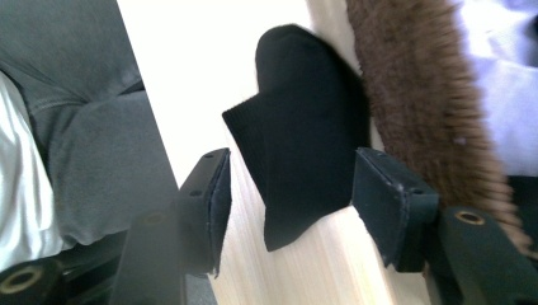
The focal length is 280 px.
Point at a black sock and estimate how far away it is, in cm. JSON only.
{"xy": [297, 127], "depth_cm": 21.5}
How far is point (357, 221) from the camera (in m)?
0.222
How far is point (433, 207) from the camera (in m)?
0.070
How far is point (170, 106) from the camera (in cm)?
23.7
